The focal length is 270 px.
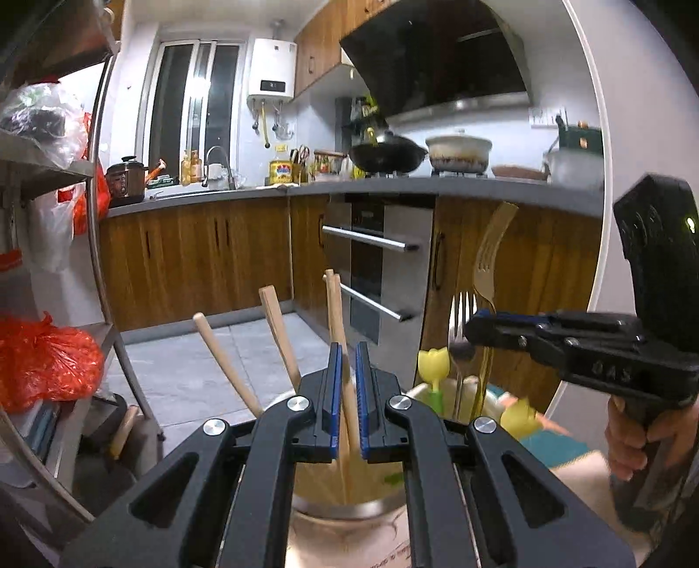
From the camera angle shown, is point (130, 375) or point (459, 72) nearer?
point (130, 375)

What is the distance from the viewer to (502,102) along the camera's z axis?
30.20 inches

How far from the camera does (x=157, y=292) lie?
121.1 cm

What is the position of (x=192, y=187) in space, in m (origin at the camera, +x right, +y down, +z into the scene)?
(-1.079, -0.693, 1.561)

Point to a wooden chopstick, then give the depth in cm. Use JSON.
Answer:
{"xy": [334, 306], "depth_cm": 14.2}

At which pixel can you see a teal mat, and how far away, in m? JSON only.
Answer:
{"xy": [551, 446], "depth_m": 0.190}

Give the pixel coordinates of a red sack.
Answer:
(42, 363)

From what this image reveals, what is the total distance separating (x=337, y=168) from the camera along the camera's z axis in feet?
5.632

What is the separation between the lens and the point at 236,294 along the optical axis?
147.0 centimetres

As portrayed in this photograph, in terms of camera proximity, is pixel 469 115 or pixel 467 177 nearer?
pixel 467 177

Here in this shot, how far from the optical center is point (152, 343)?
1225 mm

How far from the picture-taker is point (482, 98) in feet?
2.698

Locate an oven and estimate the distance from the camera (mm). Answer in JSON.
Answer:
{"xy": [376, 271], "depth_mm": 887}

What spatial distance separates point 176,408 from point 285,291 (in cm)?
96.8

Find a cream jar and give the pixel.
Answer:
(350, 514)

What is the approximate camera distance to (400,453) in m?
0.066

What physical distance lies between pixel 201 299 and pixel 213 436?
151.7 centimetres

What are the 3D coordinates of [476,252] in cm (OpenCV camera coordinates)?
(29.0, -7.7, 54.9)

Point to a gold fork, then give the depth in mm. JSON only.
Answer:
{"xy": [487, 262], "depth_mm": 147}

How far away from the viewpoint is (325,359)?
1248mm

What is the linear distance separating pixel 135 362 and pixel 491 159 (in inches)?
77.81

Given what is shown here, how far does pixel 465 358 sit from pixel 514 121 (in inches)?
45.09
